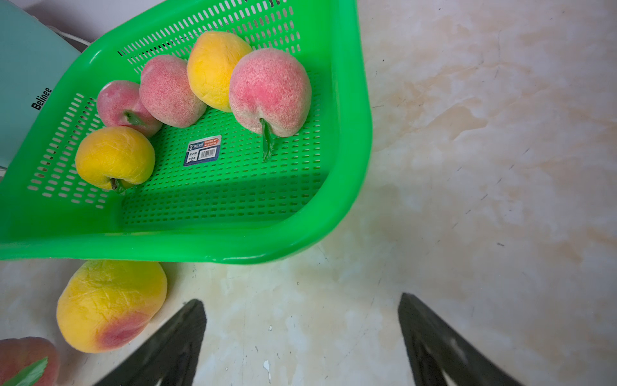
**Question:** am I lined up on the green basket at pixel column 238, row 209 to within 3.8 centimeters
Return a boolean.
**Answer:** False

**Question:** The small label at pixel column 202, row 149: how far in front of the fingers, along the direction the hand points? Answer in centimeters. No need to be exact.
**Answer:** About 21 centimeters

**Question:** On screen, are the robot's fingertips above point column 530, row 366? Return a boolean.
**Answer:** True

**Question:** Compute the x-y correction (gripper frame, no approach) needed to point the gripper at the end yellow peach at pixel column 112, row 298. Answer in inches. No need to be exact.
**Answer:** 6 inches to the left, 3 inches down

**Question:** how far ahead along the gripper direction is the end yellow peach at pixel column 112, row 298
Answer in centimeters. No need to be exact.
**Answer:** About 6 centimeters

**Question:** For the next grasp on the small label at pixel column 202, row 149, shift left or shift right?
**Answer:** Left

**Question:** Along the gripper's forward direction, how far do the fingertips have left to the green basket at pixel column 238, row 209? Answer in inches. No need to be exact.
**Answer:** About 5 inches

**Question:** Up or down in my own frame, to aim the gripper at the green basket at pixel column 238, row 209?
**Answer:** Down

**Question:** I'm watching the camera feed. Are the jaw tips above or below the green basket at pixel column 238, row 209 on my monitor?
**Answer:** Below

